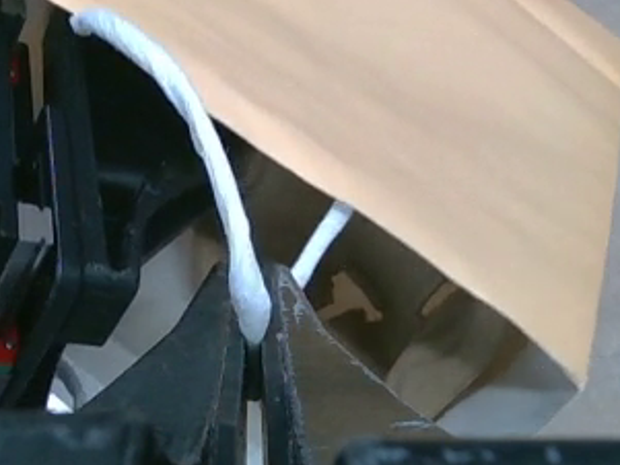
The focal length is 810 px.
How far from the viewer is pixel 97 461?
33 millimetres

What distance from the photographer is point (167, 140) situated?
21.8 centimetres

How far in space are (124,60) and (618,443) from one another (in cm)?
20.4

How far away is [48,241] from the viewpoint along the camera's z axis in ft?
0.510

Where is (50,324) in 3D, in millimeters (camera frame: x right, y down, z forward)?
(-52, 18, 162)

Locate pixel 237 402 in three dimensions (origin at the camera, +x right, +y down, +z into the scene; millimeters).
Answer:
(-8, 18, 88)

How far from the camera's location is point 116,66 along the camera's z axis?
0.217m

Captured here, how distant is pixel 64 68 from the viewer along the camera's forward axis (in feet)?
0.624

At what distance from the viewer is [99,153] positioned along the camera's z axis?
0.664 feet

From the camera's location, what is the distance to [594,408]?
1.708 ft

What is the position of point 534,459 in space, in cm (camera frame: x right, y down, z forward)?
(0.9, 0.9, 3.4)

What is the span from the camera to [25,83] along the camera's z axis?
0.200m

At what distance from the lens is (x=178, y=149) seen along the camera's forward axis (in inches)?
8.62
